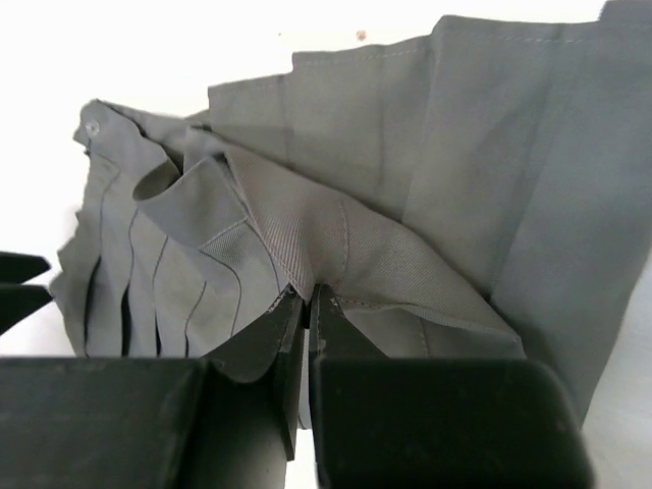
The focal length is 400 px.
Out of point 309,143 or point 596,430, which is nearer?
point 596,430

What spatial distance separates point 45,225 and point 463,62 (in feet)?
1.52

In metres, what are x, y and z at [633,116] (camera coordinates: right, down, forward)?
(0.124, -0.054, 0.158)

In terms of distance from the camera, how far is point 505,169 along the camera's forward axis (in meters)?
0.20

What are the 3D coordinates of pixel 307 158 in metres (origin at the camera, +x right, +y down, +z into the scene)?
(-0.011, -0.057, 0.244)

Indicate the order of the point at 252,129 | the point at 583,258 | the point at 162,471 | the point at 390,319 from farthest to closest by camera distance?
1. the point at 252,129
2. the point at 390,319
3. the point at 583,258
4. the point at 162,471

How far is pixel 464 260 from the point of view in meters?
0.21

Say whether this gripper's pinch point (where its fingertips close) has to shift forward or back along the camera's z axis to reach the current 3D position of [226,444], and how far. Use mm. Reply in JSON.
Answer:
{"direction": "back", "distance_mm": 97}

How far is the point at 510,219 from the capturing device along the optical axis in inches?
7.80

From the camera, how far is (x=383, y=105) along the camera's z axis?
0.21m

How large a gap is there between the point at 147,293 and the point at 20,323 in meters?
0.31

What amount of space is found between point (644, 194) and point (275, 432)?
0.571 feet

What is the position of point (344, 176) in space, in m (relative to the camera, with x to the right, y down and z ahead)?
(0.012, -0.044, 0.234)

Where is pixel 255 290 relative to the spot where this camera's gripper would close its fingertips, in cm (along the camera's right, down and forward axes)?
(-4.3, 1.1, 12.9)

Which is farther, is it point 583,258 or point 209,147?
point 209,147

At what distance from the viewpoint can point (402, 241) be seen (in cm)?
20.2

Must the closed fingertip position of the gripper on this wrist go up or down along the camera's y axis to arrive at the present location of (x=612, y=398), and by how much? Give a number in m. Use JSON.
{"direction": "down", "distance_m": 0.051}

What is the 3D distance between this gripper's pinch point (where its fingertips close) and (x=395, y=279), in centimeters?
6.1

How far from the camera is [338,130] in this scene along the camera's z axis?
0.23 meters

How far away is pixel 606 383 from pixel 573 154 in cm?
10.6

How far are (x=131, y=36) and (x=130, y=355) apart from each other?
0.913 ft

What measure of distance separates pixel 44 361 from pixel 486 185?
200mm

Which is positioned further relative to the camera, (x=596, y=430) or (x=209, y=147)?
(x=209, y=147)

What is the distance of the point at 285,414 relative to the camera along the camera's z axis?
9.0 centimetres

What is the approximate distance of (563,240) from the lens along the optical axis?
7.05 inches

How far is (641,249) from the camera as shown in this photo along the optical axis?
164mm

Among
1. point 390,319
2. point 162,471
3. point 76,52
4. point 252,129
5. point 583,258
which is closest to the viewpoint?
point 162,471
